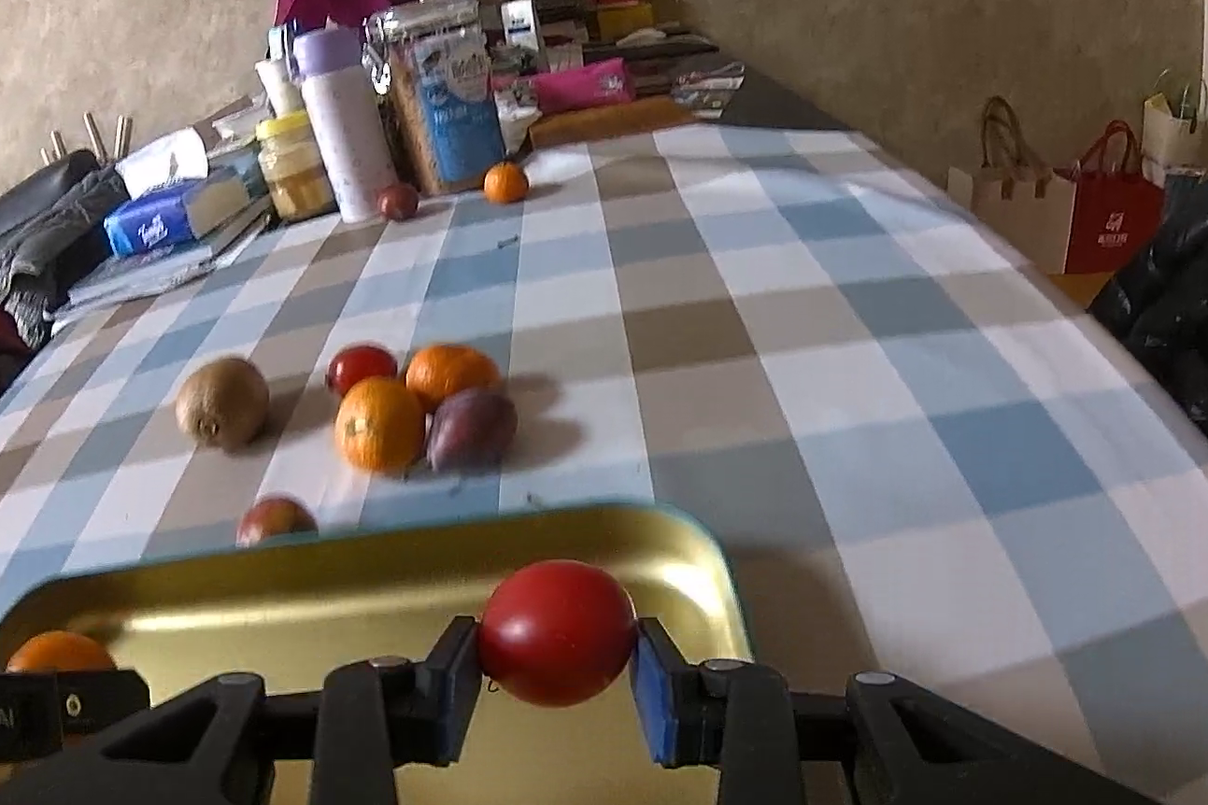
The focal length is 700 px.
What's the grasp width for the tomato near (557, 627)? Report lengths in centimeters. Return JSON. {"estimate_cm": 3.0}
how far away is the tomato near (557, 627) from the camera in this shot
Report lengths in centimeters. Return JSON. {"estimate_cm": 12.5}
